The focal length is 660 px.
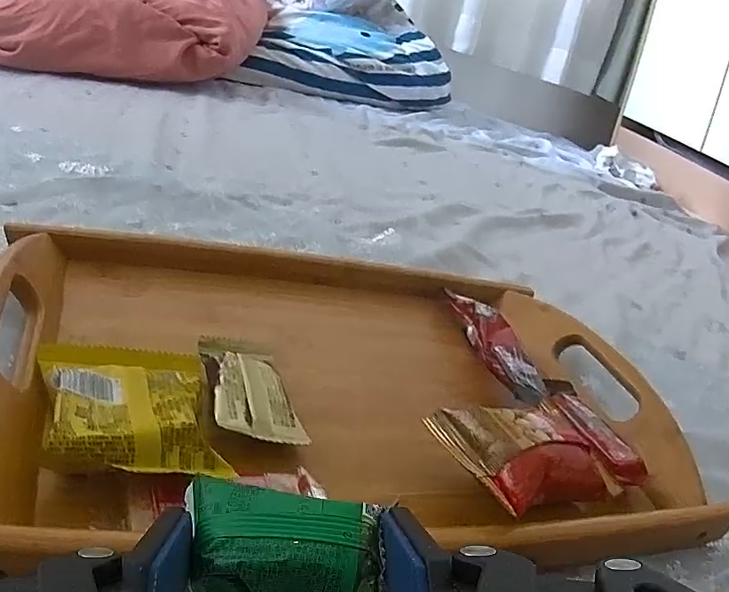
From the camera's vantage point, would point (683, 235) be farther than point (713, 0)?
No

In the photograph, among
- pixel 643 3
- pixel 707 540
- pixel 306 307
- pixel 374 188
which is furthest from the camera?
pixel 643 3

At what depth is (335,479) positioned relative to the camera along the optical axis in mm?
268

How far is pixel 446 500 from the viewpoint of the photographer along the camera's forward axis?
275mm

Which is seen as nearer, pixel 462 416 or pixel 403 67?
pixel 462 416

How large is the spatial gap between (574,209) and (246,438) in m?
0.790

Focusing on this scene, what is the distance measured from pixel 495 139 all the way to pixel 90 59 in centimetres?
78.8

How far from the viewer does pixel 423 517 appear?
0.854 feet

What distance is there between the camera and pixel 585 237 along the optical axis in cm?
81.5

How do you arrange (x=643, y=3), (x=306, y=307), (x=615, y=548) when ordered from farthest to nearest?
1. (x=643, y=3)
2. (x=306, y=307)
3. (x=615, y=548)

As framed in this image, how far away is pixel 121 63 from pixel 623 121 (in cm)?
133.8

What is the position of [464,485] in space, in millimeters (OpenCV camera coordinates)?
(46, 84, 287)

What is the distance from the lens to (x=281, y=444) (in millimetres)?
276

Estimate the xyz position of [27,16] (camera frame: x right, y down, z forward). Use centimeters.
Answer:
(-53.7, -48.0, 92.9)

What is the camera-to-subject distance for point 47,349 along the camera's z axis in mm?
266

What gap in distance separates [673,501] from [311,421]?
0.192 m

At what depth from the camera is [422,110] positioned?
1389 mm

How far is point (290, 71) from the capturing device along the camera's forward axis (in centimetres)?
123.7

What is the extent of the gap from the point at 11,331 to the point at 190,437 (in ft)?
0.414

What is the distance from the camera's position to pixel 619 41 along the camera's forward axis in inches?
69.32

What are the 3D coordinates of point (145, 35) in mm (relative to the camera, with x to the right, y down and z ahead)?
(-342, -431, 977)

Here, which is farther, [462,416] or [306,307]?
[306,307]

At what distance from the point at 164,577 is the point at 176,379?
0.582 feet
